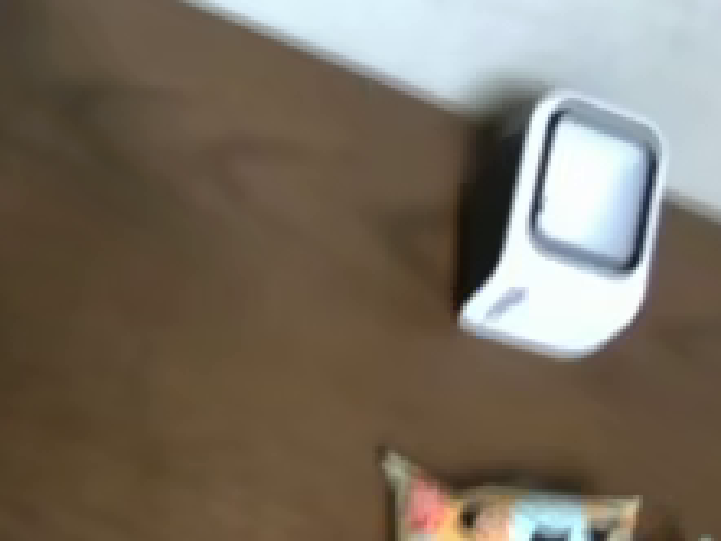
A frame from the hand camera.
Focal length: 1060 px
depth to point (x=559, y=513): 54.5 cm
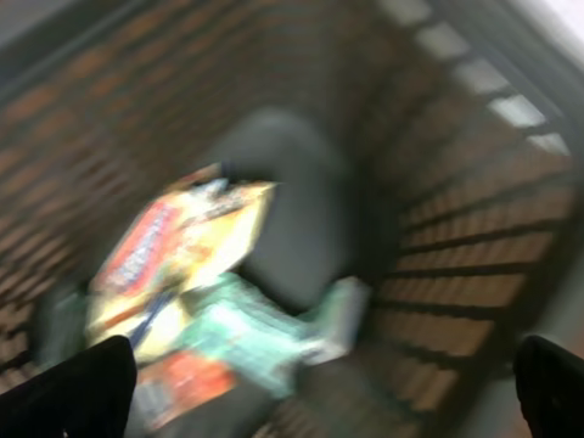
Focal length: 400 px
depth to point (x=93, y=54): 23.1 cm
